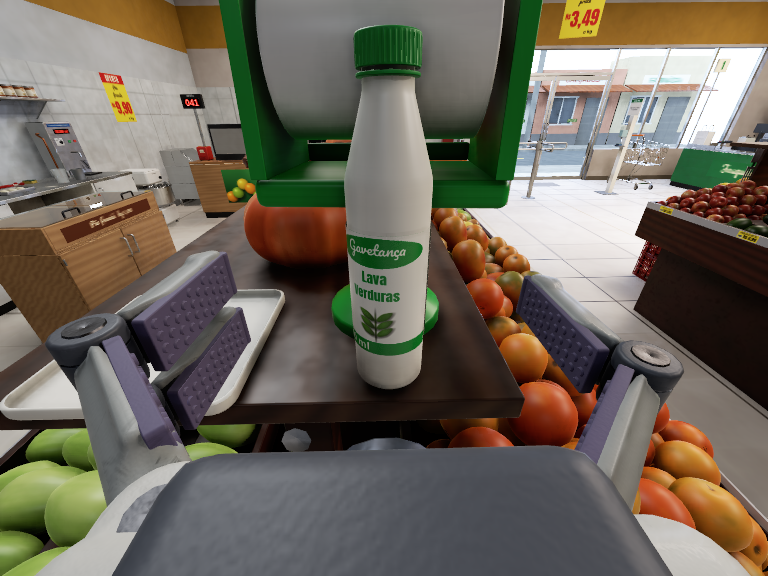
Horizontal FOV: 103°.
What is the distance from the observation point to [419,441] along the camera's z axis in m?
0.44

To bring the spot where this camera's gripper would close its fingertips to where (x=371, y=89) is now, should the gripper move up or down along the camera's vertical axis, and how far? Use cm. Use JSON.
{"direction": "up", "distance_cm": 10.0}

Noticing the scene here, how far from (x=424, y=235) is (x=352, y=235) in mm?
42

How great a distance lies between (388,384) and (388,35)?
0.667ft

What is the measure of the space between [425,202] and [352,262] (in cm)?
5.7

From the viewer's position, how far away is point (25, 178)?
3290 millimetres

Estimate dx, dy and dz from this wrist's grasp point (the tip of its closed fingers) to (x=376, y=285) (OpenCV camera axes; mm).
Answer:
(-3, -5, 52)

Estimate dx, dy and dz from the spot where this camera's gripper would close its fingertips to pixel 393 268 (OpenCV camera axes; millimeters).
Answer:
(7, -15, 45)

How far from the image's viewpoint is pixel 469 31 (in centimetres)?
17.0

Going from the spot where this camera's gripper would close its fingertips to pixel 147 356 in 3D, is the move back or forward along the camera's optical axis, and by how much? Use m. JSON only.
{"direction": "back", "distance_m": 0.043}

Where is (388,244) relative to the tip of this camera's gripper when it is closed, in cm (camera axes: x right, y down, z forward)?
(0.4, -2.8, 3.8)

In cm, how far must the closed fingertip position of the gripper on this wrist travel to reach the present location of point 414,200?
6.1

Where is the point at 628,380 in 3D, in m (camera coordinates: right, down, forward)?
(0.062, 0.023, 0.077)

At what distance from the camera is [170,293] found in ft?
0.30

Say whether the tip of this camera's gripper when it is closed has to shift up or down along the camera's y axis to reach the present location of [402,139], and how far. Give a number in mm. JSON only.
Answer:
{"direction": "up", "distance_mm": 77}

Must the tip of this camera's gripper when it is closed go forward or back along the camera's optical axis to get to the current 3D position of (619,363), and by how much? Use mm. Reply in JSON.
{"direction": "back", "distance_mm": 48}

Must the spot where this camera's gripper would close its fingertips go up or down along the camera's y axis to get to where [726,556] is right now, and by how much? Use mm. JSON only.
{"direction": "down", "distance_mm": 26}

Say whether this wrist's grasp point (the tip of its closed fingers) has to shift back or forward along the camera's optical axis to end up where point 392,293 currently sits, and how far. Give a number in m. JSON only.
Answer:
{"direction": "forward", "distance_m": 0.054}

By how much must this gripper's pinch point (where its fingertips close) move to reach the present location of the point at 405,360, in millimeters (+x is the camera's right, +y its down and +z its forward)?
(17, 48, 85)

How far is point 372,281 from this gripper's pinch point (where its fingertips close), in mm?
52
